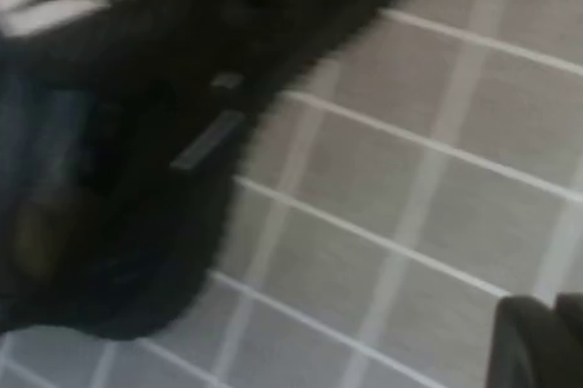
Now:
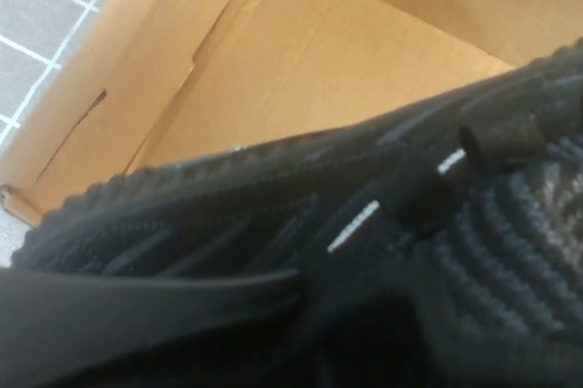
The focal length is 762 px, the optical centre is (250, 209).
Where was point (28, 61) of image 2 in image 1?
out of view
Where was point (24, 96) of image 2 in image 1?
out of view
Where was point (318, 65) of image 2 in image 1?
out of view
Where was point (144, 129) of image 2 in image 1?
out of view
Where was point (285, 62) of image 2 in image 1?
out of view
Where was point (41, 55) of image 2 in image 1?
out of view
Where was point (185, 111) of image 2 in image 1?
out of view
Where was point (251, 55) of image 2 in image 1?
out of view
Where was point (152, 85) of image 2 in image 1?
out of view
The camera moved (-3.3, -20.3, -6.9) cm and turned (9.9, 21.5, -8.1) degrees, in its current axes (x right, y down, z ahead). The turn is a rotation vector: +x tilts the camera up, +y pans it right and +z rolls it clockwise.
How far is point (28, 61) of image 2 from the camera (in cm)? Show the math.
In image 1: out of view, so can't triangulate
Depth ~ 43.2 cm
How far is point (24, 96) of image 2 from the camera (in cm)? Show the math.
In image 1: out of view, so can't triangulate
Depth ~ 42.6 cm
